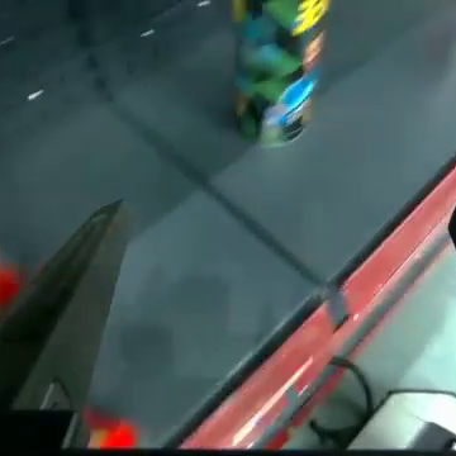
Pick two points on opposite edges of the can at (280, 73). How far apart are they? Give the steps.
Real size ≈ 6.5 cm
Edges: (237, 73), (317, 73)
Apparent size = 317 − 237 = 80 px
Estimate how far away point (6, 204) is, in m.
0.35
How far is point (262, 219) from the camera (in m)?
0.34
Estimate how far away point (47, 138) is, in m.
0.39
